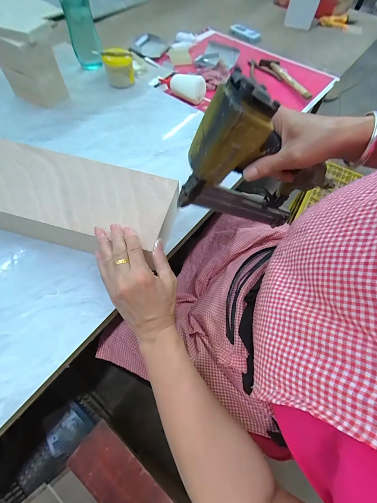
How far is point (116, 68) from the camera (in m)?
0.577
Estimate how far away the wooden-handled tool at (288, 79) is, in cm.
70.8
